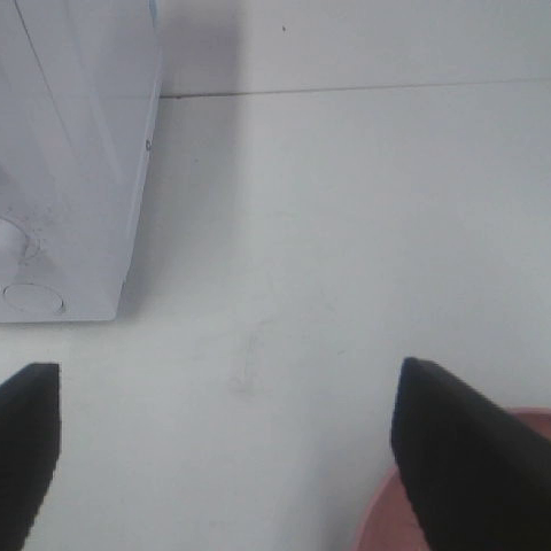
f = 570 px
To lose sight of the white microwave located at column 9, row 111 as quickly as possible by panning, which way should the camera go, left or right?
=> right
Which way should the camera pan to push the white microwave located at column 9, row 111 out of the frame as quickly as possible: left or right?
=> right
